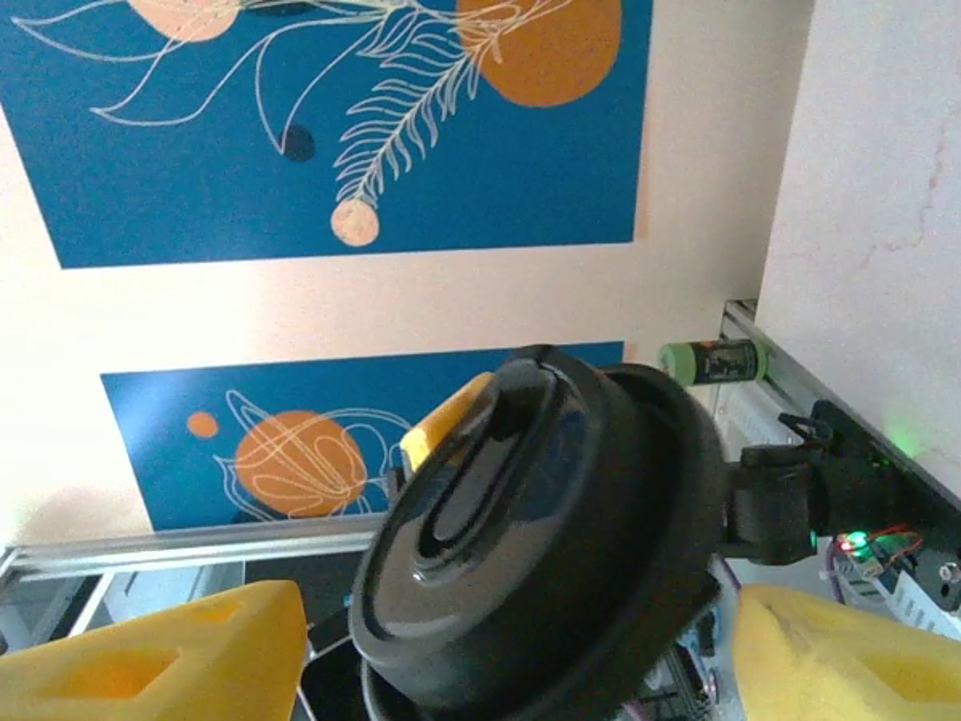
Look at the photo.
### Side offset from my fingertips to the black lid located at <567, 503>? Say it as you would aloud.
right seven millimetres

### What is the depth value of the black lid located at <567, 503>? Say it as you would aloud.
eighty-eight millimetres

